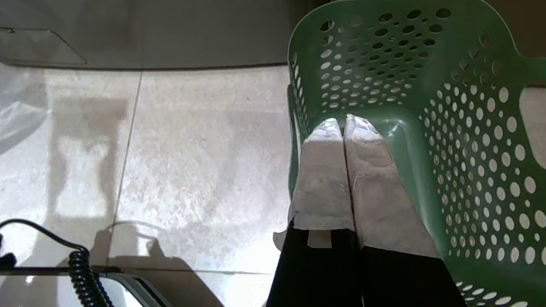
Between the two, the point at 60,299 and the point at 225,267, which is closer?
the point at 60,299

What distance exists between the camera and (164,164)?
29.47 inches

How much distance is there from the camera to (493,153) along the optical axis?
1.585ft

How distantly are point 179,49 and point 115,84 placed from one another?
0.181 metres

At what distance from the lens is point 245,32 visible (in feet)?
2.220

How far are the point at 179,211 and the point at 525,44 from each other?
0.674 m

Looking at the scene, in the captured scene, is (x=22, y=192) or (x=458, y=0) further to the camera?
(x=22, y=192)

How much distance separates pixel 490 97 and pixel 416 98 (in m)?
0.203

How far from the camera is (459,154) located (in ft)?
1.889

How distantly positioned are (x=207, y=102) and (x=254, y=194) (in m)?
0.216

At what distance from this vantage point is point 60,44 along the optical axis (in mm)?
719

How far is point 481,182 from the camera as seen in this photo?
517 millimetres

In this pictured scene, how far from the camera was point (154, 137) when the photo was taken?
76.7cm

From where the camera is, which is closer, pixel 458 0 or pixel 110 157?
pixel 458 0

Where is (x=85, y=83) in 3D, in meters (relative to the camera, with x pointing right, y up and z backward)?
(-0.386, 0.146, -0.816)

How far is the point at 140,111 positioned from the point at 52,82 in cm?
20.2

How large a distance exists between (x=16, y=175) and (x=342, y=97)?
63.7cm

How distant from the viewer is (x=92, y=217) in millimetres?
729

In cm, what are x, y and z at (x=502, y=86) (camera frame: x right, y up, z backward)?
(29.2, 8.6, -44.9)

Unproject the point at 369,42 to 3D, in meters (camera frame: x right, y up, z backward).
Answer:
(0.144, 0.167, -0.546)

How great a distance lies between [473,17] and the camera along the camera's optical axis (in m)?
0.464
